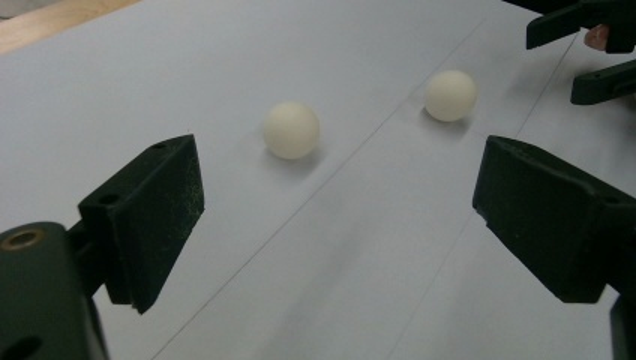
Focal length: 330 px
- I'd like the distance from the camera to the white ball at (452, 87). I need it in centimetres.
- 24.4 centimetres.
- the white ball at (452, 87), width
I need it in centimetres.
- 3.7 centimetres.
